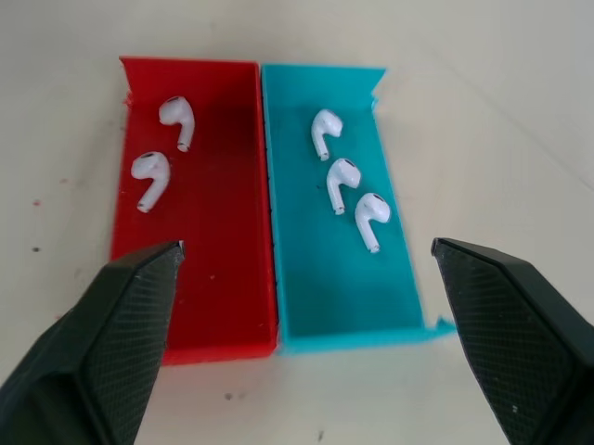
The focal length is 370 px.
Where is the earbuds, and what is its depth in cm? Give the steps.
Location: (345, 179)
Edges: (330, 201), (351, 163)
Apparent size = √((351 - 330)² + (201 - 163)²) = 43 px
Actual size ≈ 2.7 cm
Distance = focal length × actual size / apparent size = 370 × 2.7 / 43 = 23.2 cm
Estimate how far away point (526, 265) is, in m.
0.075
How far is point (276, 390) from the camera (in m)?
0.166
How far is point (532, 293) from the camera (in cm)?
6.7
